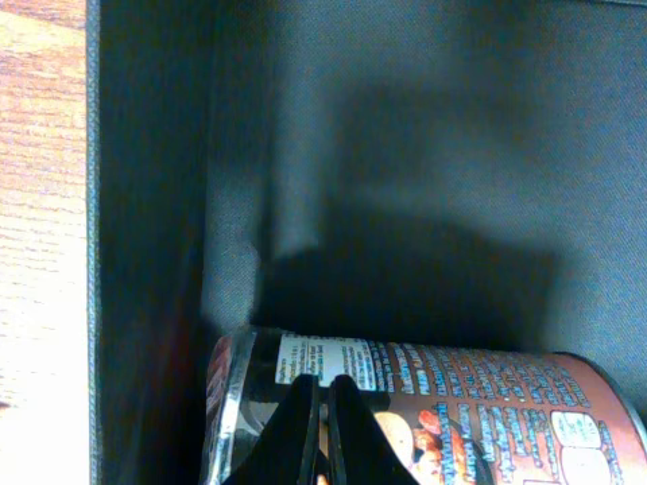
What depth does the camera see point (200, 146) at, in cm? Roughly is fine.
13 centimeters
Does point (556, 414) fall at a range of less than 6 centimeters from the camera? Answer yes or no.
no
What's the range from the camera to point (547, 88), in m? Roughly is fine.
0.14 meters
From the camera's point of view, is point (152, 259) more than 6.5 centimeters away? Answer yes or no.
yes
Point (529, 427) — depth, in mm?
103 millimeters
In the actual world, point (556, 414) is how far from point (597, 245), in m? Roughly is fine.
0.07 meters
